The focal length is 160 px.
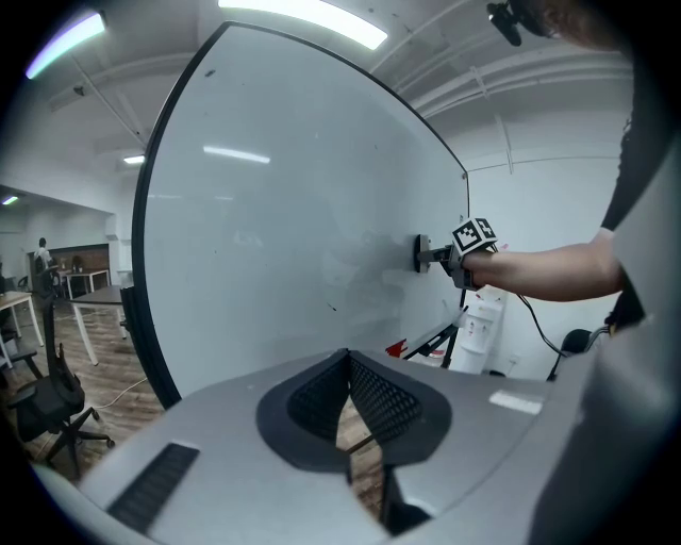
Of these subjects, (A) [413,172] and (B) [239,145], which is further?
(A) [413,172]

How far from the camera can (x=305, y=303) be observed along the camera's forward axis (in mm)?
285

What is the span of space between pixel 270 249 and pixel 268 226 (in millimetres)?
37

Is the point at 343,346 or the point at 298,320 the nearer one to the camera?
the point at 298,320

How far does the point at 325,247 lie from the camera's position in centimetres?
29.3

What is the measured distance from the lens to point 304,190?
10.05 inches

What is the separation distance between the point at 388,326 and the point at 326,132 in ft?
1.625

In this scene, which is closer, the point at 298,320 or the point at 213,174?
the point at 213,174

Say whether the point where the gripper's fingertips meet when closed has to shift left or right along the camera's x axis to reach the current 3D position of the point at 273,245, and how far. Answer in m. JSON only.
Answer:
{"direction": "left", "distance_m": 0.116}

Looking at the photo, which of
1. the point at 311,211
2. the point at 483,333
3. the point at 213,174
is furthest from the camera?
the point at 483,333

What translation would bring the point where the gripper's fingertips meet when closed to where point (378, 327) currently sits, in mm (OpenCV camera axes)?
(88, 97, 301)

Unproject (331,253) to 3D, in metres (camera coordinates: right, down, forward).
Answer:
(-0.021, -0.032, 0.302)

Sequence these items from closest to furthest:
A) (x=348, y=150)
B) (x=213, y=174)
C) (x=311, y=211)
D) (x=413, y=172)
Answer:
(x=213, y=174)
(x=311, y=211)
(x=348, y=150)
(x=413, y=172)

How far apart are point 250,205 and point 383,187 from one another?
0.976ft

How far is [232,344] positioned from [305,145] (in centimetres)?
36.2

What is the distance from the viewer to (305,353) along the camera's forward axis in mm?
297

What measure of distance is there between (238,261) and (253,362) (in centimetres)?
17.6

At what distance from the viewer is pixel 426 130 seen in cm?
45.8

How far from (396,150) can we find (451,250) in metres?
0.308

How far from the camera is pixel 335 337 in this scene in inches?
13.13

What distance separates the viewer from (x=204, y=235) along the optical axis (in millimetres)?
181

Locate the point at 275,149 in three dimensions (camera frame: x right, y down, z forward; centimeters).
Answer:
(-11.0, -19.9, 21.5)

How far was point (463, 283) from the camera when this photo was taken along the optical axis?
1.068 feet

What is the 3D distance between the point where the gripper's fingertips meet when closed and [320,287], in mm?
196

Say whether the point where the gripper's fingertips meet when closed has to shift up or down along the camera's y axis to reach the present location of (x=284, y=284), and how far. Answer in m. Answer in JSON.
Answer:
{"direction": "up", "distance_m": 0.031}

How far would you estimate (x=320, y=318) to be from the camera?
1.005ft

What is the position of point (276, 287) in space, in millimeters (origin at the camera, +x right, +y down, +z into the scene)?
(-108, 28, 250)
